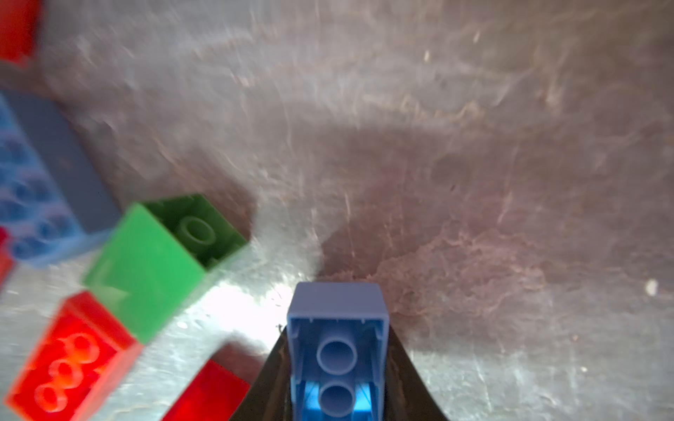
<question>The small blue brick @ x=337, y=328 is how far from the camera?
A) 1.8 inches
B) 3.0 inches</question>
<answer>B</answer>
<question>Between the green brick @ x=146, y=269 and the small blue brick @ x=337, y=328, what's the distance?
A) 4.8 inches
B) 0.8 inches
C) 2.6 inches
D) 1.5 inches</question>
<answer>C</answer>
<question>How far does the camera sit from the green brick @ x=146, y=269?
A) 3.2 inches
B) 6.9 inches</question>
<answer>A</answer>
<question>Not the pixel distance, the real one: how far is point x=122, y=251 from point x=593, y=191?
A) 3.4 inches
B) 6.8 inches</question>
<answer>B</answer>
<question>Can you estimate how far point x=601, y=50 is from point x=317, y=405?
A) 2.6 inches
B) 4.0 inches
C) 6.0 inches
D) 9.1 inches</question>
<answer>C</answer>
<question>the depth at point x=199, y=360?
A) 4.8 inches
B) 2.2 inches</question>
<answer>A</answer>
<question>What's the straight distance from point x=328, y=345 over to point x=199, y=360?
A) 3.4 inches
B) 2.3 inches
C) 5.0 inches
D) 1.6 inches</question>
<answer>A</answer>
